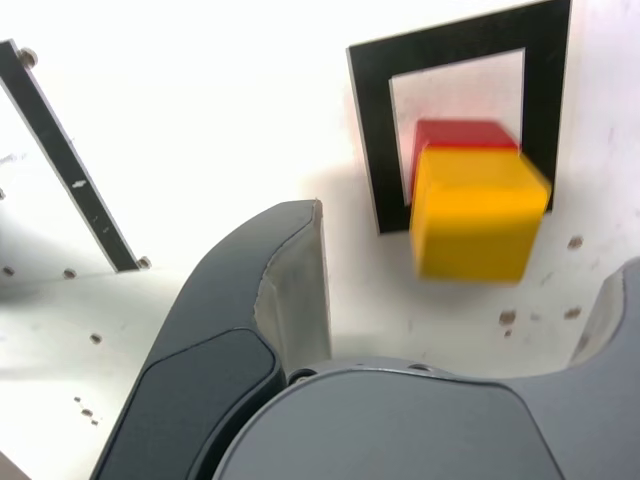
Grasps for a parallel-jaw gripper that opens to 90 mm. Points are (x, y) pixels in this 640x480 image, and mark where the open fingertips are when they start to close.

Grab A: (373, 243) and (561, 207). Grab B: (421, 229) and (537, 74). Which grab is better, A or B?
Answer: A

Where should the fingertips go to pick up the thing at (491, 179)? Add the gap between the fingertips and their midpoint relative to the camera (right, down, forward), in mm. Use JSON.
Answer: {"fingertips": [[376, 231], [559, 147]], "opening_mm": 80, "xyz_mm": [60, -20, 164]}

